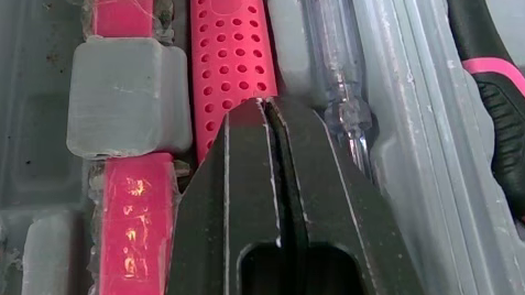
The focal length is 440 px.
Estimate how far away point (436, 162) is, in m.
0.100
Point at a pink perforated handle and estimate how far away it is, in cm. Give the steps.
Position in the image: (225, 21)
Endpoints: (192, 29), (266, 24)
Size in the image = sqrt((266 - 192)^2 + (29 - 24)^2) = 74 px
Actual size ≈ 2.0 cm
Distance = focal length * actual size / size in the image = 440 * 2.0 / 74 = 11.9 cm
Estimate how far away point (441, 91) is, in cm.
10.6
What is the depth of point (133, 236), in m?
0.093
